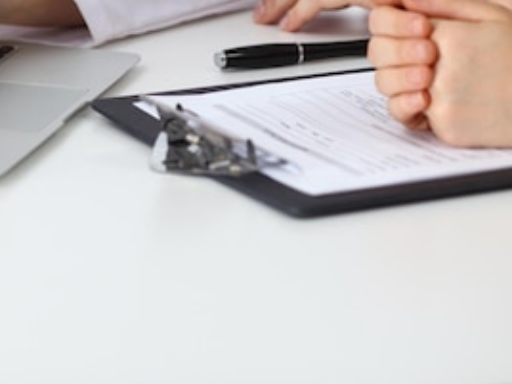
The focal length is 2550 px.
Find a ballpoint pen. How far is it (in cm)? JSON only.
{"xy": [289, 54], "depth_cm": 160.2}
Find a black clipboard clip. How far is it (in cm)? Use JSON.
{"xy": [201, 148], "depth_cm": 139.8}
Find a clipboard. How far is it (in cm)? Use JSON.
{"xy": [367, 195], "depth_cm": 134.5}
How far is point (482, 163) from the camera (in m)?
1.395
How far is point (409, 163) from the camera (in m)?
1.390
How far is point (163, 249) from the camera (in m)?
1.309
